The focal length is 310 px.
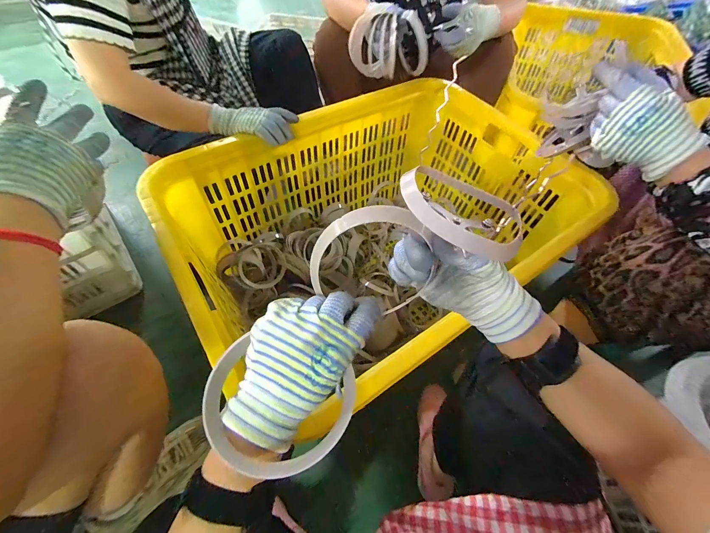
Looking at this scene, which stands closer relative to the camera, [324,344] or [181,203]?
[324,344]

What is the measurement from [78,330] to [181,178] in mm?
391

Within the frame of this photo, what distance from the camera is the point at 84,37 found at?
0.58m

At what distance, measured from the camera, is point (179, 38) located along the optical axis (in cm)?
73.1

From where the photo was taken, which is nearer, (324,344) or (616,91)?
(324,344)

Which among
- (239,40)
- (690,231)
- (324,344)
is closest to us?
(324,344)

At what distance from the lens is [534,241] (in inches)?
32.72

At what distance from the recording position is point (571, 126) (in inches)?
23.18

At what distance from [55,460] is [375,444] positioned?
1.903ft

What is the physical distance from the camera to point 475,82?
94.8cm

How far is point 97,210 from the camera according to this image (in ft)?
1.53

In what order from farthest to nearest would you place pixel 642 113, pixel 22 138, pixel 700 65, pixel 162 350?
pixel 162 350, pixel 700 65, pixel 642 113, pixel 22 138

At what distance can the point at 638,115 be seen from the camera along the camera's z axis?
0.38 m

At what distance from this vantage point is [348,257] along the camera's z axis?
89.1cm

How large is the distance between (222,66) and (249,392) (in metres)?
0.95

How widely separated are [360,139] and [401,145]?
17.9 centimetres

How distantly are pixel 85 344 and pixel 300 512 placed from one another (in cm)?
54.0

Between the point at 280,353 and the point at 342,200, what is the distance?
80.6 centimetres

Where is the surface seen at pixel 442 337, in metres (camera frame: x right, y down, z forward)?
(0.124, 0.101, 0.437)

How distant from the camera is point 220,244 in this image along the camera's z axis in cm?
79.1

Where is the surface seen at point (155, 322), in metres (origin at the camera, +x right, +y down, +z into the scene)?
(-0.617, 0.174, 0.948)

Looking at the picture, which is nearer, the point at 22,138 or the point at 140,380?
the point at 22,138

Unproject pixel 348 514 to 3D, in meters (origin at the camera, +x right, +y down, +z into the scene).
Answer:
(-0.014, 0.523, 0.647)
